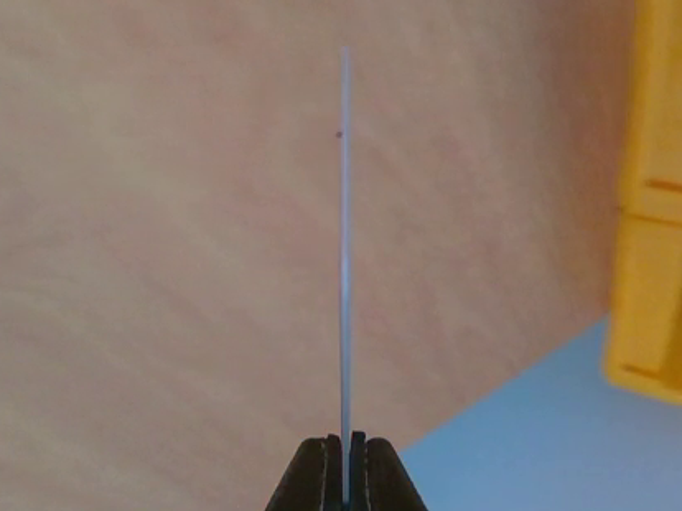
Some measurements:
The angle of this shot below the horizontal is 47°.
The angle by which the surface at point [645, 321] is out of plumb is 37°.
